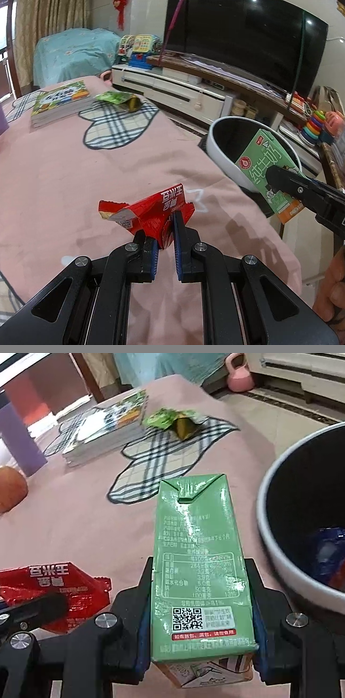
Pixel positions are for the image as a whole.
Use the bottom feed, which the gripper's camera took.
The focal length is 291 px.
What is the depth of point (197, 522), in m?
0.112
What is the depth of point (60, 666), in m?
0.062
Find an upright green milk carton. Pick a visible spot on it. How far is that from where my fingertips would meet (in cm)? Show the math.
Where the fingertips would meet: at (200, 570), depth ≈ 12.9 cm
Upright green milk carton: at (197, 558), depth ≈ 9.9 cm
Forward = object depth − fingertip depth = 9.9 − 12.9 = -3.0 cm
Right of the fingertips ≈ -0.1 cm
Down from the fingertips ≈ -1.3 cm
Straight-line distance = √(forward² + right² + down²) = √((-3.0)² + (-0.1)² + (-1.3)²) = 3.3 cm
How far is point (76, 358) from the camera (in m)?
2.288
